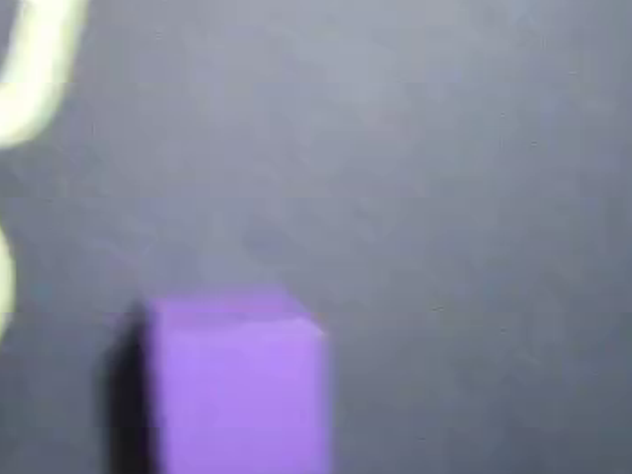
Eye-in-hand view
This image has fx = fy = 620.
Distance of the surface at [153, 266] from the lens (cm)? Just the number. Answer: 13.2
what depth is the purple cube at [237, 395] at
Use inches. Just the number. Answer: 4.4
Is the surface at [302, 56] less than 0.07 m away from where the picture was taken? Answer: no
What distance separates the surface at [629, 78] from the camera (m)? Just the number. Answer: 0.163
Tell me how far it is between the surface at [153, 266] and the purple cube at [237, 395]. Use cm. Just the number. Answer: 3.6
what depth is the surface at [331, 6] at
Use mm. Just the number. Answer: 137
